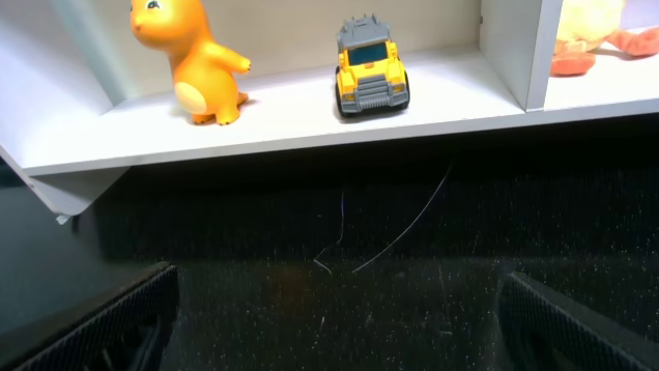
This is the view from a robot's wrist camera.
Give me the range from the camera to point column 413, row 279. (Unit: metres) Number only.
0.266
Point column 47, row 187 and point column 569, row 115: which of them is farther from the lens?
point column 47, row 187
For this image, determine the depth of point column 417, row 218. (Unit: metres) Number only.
0.320
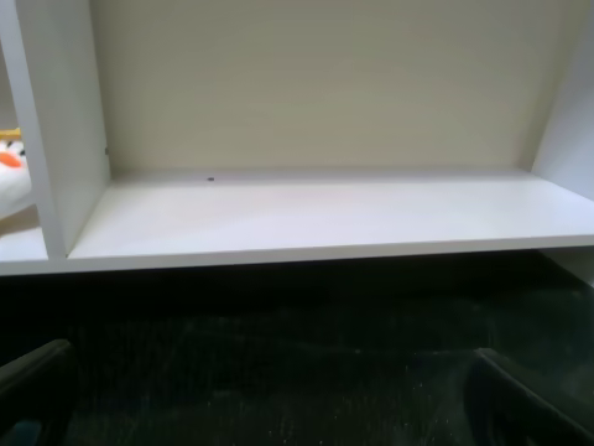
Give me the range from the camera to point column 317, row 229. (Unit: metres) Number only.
0.355
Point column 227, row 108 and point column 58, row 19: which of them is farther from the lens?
point column 227, row 108
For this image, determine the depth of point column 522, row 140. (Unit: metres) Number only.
0.559
